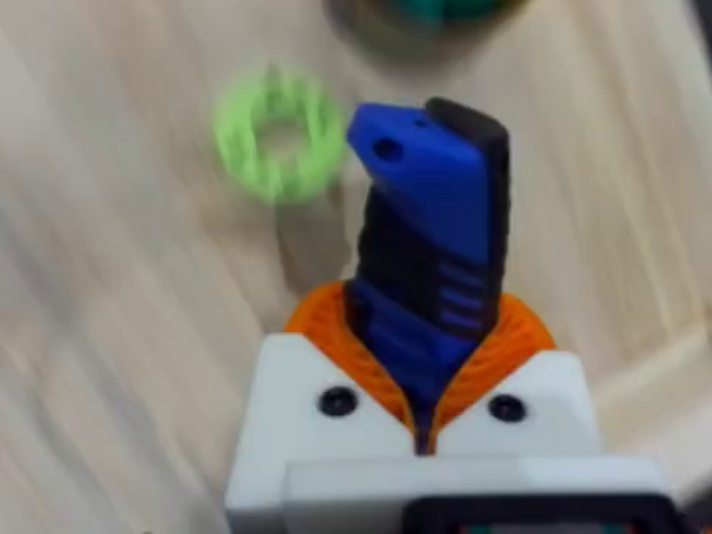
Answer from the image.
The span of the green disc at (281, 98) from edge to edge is 8.7 cm.
